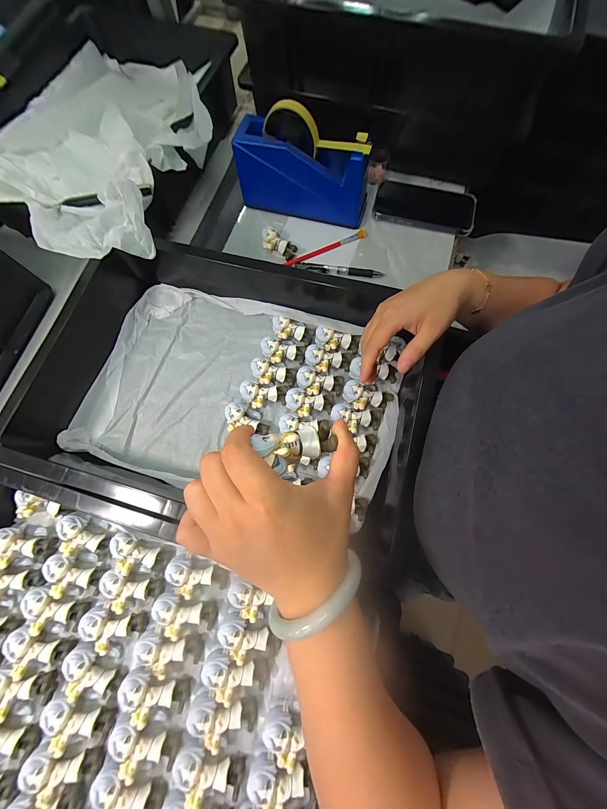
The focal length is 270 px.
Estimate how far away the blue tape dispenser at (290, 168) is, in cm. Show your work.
Edges: (232, 149), (371, 149)
Actual size across the line of sight ≈ 21.2 cm
Size in the image = 371 - 232 = 139 px
Distance from the camera = focal length × actual size / size in the image = 270 × 21.2 / 139 = 41.2 cm
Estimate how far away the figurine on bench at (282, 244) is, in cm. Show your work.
Edges: (262, 231), (296, 256)
Actual size across the line of sight ≈ 6.8 cm
Size in the image = √((296 - 262)² + (256 - 231)²) = 42 px
Distance from the camera = focal length × actual size / size in the image = 270 × 6.8 / 42 = 43.7 cm
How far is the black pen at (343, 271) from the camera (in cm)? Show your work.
Edges: (292, 267), (383, 276)
Actual size across the line of sight ≈ 14.9 cm
Size in the image = √((383 - 292)² + (276 - 267)²) = 91 px
Distance from the camera = focal length × actual size / size in the image = 270 × 14.9 / 91 = 44.2 cm
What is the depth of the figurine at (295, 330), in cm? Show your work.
Edges: (272, 326), (312, 335)
Actual size across the line of sight ≈ 5.9 cm
Size in the image = √((312 - 272)² + (335 - 326)²) = 41 px
Distance from the camera = focal length × actual size / size in the image = 270 × 5.9 / 41 = 38.9 cm
